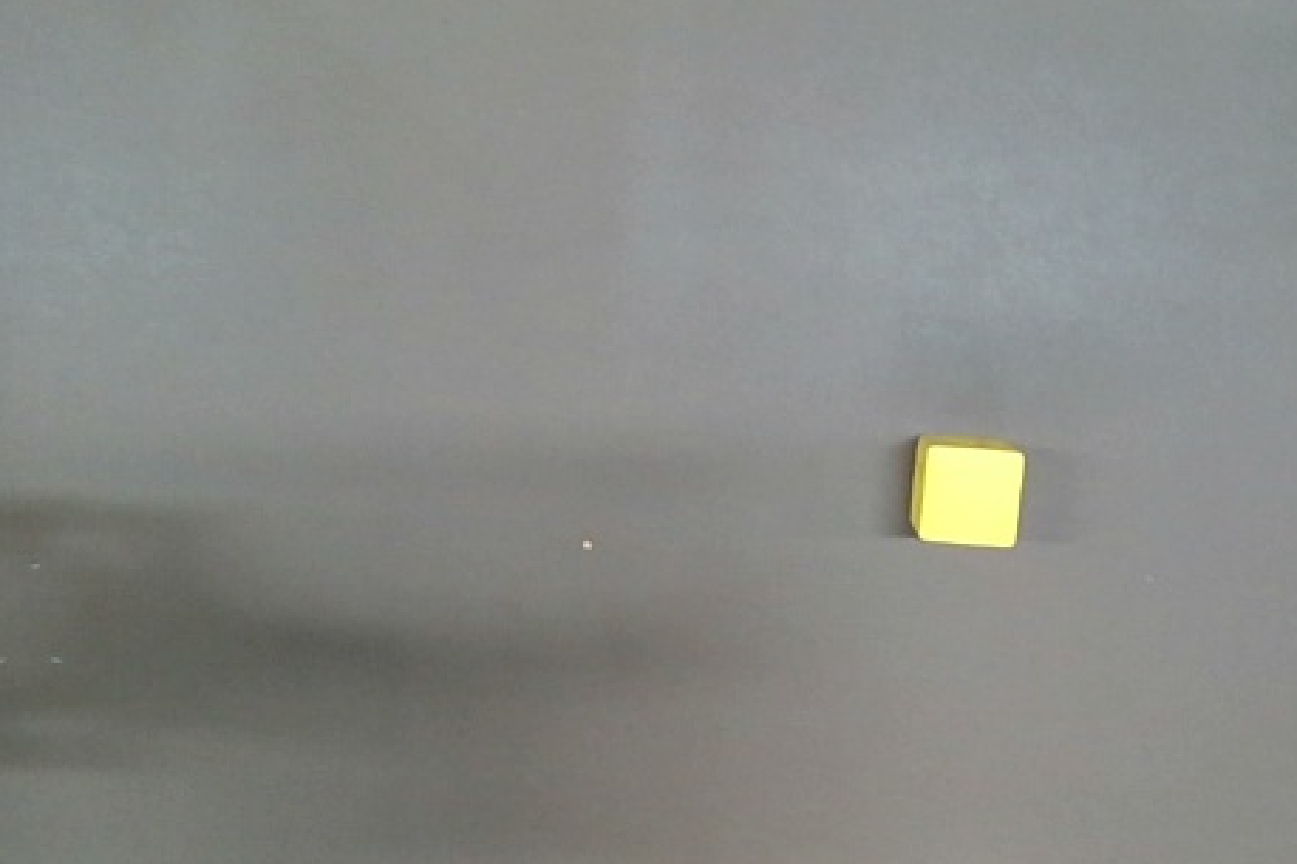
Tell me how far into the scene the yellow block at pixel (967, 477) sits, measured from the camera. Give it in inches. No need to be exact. 22 inches.
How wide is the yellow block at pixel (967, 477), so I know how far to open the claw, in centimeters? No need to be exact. 5 centimeters.
